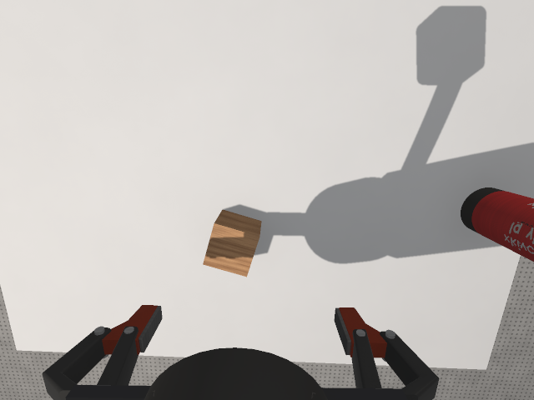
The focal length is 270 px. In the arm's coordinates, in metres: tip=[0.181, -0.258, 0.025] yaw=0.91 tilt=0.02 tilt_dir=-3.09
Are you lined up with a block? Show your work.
Block: pixel (233, 242)
Spot straight below the gripper: (257, 242)
Error right in the picture ~ -0.018 m
Error up in the picture ~ 0.016 m
Picture right, in the arm's axes = (cos(yaw), sin(yaw)) = (cos(0.91), sin(0.91)) = (0.614, 0.790)
Picture up, in the arm's axes = (-sin(yaw), cos(yaw)) = (-0.790, 0.614)
Move = error right * picture right + error up * picture up = -0.018 * (0.614, 0.790) + 0.016 * (-0.790, 0.614) = (-0.024, -0.004) m
Goal = tip + move = (0.181, -0.258) + (-0.024, -0.004) = (0.157, -0.262) m
Length of the move = sqrt((-0.024)**2 + (-0.004)**2) = 0.024 m
Lined up (within 0.02 m)? 0.024 >= 0.02, so no
